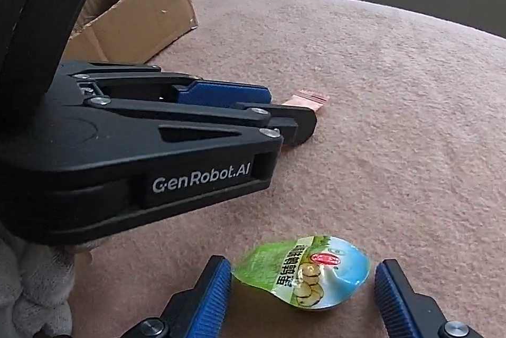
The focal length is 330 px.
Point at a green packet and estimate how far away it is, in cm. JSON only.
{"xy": [311, 273], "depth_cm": 9.8}
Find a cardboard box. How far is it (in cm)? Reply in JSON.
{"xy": [132, 16], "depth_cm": 20.5}
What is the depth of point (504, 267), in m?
0.11
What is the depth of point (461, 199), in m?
0.13
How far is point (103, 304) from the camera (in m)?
0.12
